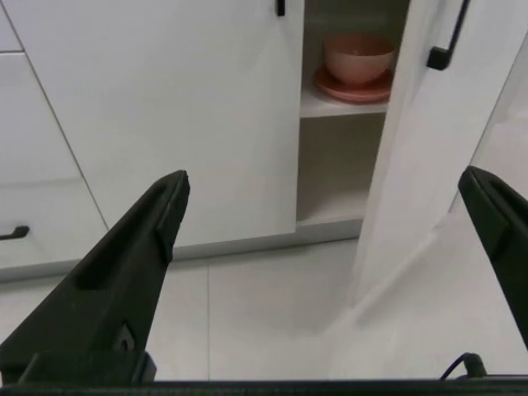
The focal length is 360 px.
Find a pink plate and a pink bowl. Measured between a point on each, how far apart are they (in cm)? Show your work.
Pink plate: at (372, 92), depth ≈ 68.9 cm
Pink bowl: at (358, 69), depth ≈ 68.1 cm
Offset in the image plane ≈ 5.1 cm
Depth offset = 68.9 − 68.1 = 0.8 cm
Distance = √(offset in the image plane² + depth offset²) = √(5.1² + 0.8²) = 5.2 cm
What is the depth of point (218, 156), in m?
0.667
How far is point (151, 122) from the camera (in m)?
0.597
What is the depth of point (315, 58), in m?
0.836
